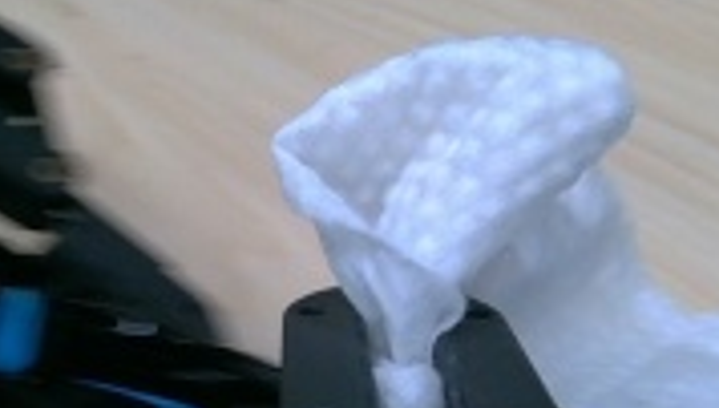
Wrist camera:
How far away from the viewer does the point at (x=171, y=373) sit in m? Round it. around 0.15 m
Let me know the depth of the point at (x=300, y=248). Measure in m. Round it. around 0.24 m
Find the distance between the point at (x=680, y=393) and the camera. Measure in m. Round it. around 0.13 m
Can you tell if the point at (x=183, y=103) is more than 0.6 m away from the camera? no
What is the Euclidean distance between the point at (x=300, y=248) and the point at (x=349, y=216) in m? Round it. around 0.14 m
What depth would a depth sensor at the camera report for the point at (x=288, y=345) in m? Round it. around 0.09 m
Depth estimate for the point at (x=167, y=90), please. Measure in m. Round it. around 0.30 m
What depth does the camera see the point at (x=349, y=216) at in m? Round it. around 0.09 m
